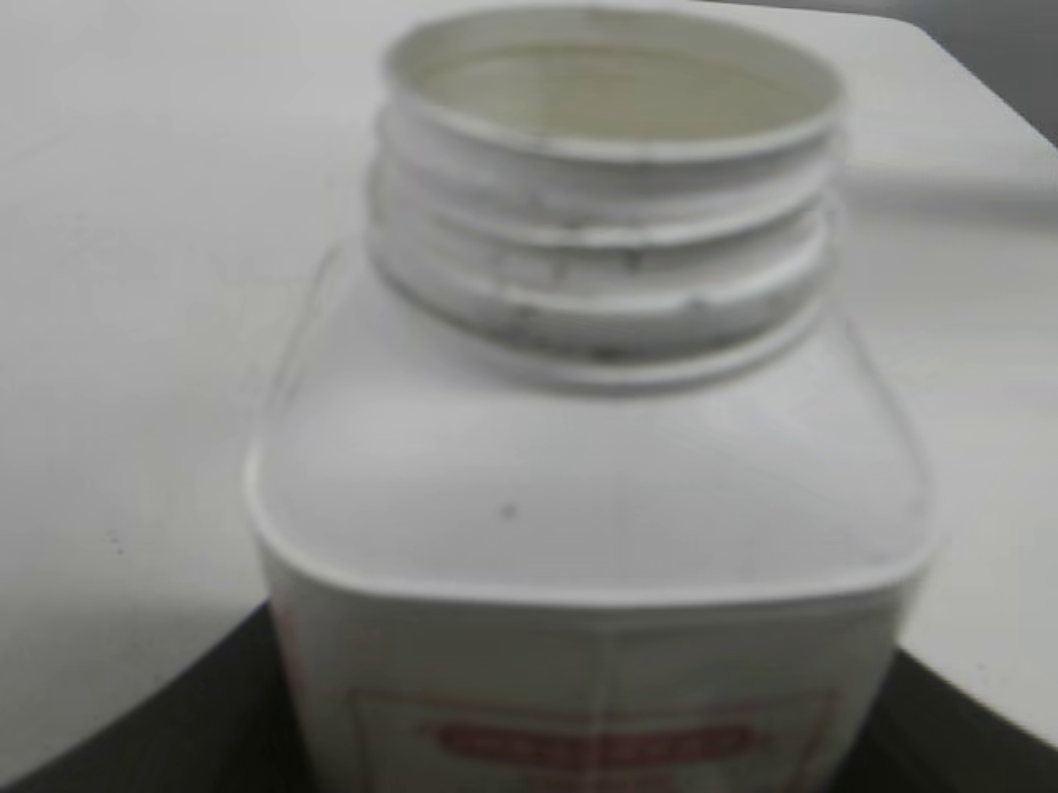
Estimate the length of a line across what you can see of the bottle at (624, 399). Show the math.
Real size: about 17.1 cm
Edges: (273, 399), (890, 399)
Size in the image = 890 - 273 = 617 px
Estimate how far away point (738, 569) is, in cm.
18.1
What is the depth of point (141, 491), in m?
0.188
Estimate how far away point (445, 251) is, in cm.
28.2
